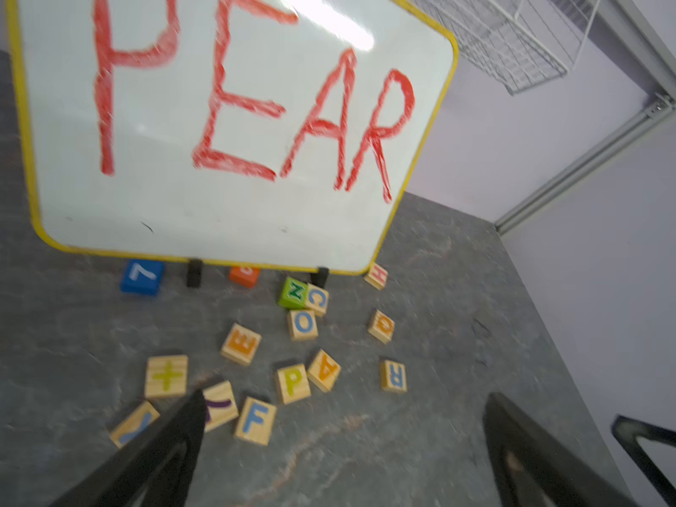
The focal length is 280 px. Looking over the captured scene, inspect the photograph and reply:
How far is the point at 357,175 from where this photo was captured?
0.324 m

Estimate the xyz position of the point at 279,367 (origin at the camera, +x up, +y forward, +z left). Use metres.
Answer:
(-0.116, 0.310, 0.063)

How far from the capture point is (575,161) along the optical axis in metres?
0.677

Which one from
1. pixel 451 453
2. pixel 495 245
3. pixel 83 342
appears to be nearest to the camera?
pixel 83 342

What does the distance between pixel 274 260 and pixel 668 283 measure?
0.719 m

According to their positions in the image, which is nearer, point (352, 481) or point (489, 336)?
point (352, 481)

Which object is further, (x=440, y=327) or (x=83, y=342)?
(x=440, y=327)

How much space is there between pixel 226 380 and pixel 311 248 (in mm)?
163

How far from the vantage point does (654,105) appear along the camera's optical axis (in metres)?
0.574

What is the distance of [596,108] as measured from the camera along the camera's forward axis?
1.905ft

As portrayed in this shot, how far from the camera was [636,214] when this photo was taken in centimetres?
58.4

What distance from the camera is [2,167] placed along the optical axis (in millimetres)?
277

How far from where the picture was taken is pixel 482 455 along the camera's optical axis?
1.240 feet

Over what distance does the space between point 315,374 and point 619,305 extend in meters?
0.659

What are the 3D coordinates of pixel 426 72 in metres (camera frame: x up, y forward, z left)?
(0.174, 0.292, -0.091)

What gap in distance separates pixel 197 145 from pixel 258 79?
3.03 inches

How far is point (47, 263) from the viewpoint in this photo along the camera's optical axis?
0.256 m

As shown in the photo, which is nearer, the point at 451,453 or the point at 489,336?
the point at 451,453

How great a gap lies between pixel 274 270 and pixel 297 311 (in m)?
0.064

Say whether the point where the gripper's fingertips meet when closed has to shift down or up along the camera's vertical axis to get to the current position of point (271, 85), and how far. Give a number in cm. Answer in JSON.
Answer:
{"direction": "up", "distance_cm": 18.9}

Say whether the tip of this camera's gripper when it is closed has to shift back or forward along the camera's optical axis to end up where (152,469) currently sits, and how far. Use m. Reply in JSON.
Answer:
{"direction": "back", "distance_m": 0.024}

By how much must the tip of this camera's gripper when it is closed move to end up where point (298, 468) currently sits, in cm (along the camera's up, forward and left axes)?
(-14.1, 17.4, 3.7)

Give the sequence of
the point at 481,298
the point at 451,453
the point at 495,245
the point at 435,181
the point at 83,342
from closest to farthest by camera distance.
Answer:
the point at 83,342 < the point at 451,453 < the point at 481,298 < the point at 435,181 < the point at 495,245

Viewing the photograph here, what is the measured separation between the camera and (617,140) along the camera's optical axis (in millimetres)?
621

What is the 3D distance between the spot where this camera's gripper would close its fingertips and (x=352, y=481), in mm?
253

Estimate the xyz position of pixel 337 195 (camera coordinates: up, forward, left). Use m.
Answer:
(0.063, 0.329, 0.000)

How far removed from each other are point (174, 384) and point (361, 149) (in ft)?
0.910
